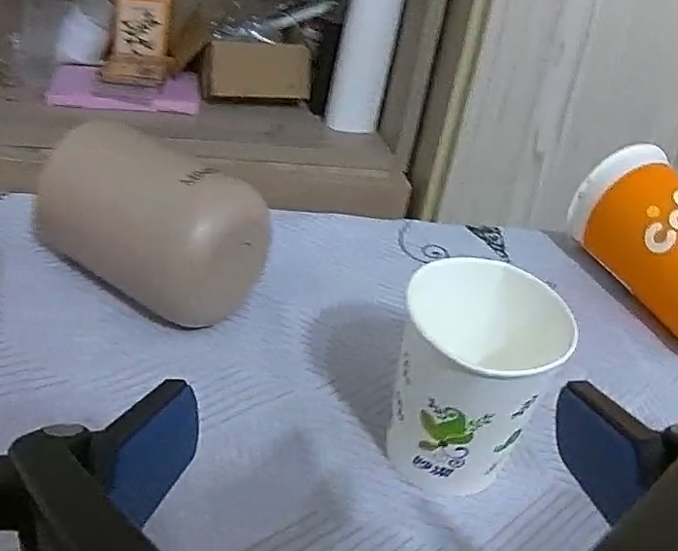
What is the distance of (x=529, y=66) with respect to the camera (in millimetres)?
687

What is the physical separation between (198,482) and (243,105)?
63.0cm

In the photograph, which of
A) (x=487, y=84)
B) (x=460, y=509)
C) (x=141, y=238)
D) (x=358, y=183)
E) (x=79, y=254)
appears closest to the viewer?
(x=460, y=509)

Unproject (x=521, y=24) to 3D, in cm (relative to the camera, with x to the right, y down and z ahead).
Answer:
(17.6, -24.2, 65.8)

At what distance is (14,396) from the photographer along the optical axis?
0.948ft

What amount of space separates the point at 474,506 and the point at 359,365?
96 millimetres

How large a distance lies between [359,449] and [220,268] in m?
0.102

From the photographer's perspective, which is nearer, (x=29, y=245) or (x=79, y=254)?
(x=79, y=254)

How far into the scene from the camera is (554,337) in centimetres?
27.6

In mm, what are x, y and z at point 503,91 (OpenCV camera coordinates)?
(165, -184, 698)

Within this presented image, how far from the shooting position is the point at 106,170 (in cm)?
33.0

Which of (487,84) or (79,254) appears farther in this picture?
(487,84)

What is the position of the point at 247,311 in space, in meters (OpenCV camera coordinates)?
(-0.047, 0.019, 0.373)

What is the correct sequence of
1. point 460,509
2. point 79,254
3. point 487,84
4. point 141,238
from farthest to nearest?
point 487,84
point 79,254
point 141,238
point 460,509

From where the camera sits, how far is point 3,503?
9.1 centimetres

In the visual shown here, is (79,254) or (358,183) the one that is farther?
(358,183)

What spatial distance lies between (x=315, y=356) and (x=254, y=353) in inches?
1.16

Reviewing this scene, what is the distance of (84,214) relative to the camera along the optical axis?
0.331m

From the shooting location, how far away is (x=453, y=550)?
10.58 inches

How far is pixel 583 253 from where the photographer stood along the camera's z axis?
0.500 meters

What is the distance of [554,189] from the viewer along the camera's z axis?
777mm

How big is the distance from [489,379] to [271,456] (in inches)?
4.00

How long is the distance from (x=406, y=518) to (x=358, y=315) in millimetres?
134
